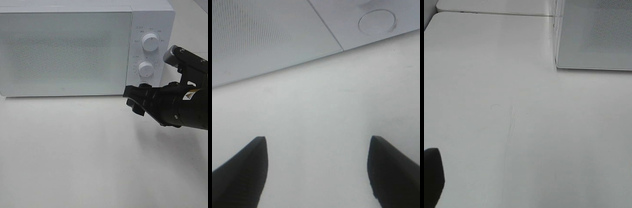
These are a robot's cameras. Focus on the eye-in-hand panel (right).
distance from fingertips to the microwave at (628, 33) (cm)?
41cm.
